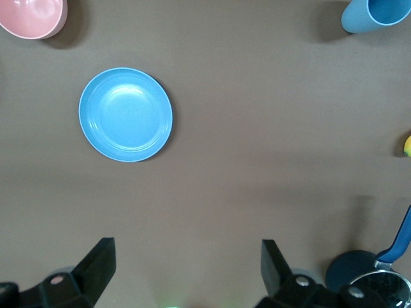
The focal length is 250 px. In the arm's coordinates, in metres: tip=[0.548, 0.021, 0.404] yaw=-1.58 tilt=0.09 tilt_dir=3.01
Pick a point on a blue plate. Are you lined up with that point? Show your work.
Blue plate: at (126, 115)
Going straight down, the gripper lands at: (202, 144)
Offset right in the image ≈ -0.163 m
Offset up in the image ≈ 0.069 m
Image right, in the arm's axes = (cos(yaw), sin(yaw)) = (cos(-1.58), sin(-1.58)) = (-0.009, -1.000)
Image up, in the arm's axes = (-sin(yaw), cos(yaw)) = (1.000, -0.009)
Move = offset right * image right + offset up * image up = -0.163 * (-0.009, -1.000) + 0.069 * (1.000, -0.009) = (0.070, 0.162) m
Target = tip + move = (0.548, 0.021) + (0.070, 0.162) = (0.618, 0.183) m
Distance to move = sqrt(0.070^2 + 0.162^2) = 0.176 m
Lined up (within 0.02 m)? 0.176 >= 0.02, so no
